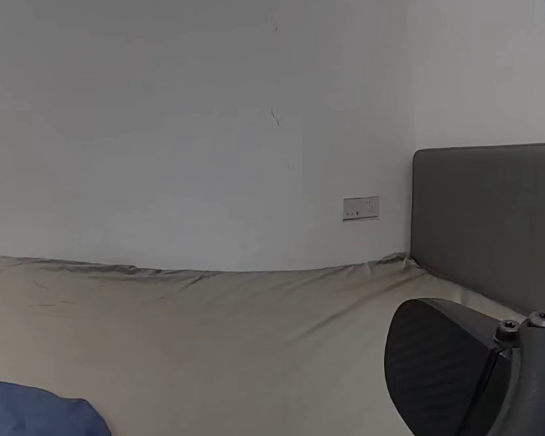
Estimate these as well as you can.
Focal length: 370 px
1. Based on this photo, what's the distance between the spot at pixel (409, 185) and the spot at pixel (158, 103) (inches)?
Around 46.9 in.
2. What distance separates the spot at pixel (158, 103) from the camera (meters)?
Around 1.407 m.
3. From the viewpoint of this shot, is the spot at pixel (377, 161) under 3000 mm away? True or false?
True.
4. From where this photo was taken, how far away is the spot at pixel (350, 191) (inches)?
Around 64.8 in.
